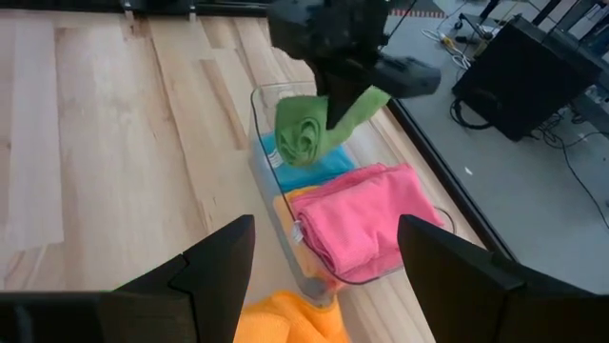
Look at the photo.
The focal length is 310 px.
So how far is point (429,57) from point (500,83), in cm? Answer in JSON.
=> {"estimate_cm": 69.7}
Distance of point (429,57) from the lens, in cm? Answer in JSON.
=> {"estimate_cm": 255.2}
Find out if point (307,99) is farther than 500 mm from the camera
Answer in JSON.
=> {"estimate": false}
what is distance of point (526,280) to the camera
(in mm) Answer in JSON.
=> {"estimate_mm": 62}
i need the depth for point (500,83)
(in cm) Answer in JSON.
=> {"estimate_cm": 201.5}
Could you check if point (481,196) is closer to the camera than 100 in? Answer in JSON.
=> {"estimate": true}
